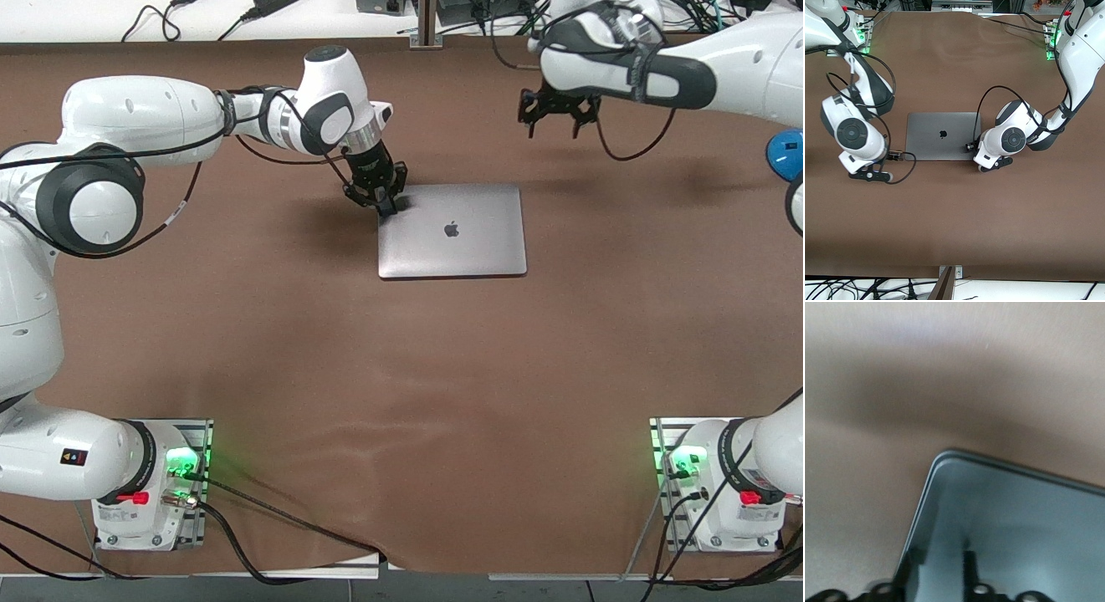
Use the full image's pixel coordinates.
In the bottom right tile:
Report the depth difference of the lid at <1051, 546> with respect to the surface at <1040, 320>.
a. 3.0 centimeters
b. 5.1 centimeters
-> b.
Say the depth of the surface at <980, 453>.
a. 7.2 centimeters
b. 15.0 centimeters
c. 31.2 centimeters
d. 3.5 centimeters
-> b.
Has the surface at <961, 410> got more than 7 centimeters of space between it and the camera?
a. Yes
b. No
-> a.
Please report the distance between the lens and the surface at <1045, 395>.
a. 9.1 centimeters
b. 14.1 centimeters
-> b.
